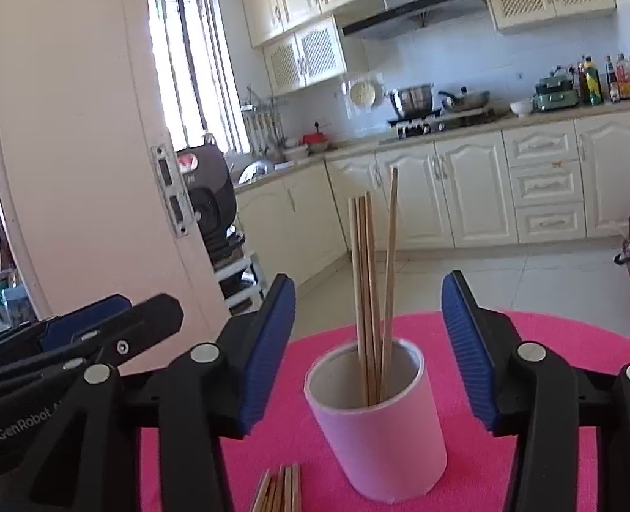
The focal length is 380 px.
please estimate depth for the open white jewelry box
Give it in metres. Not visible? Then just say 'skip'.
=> skip
